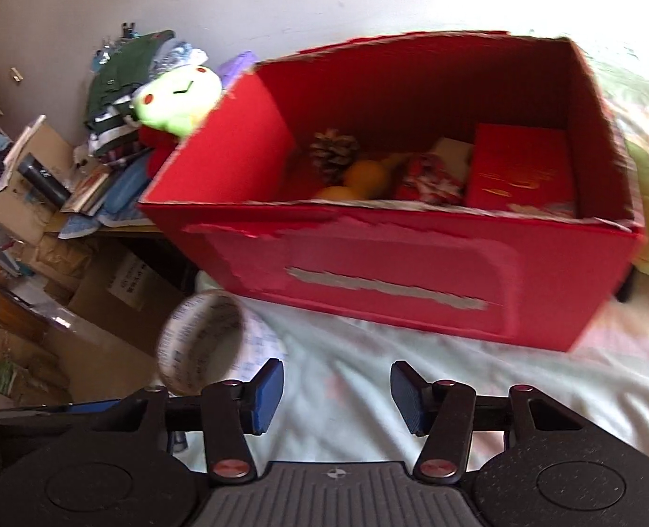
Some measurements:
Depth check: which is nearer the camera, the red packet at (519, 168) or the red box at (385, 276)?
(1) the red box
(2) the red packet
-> 1
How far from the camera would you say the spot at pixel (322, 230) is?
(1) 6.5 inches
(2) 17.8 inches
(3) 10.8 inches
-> 1
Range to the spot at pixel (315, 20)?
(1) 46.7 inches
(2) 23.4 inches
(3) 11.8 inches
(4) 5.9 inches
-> 2
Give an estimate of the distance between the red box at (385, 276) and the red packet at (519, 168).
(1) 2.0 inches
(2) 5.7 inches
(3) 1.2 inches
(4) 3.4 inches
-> 2
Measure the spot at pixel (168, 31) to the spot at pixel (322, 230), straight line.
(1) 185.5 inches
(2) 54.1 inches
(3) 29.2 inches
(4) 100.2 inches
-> 3
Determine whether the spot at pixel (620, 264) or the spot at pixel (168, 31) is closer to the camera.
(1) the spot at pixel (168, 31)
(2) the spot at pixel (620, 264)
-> 2
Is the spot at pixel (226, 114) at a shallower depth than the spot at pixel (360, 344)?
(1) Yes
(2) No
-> 2
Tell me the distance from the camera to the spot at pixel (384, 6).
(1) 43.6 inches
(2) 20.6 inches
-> 2
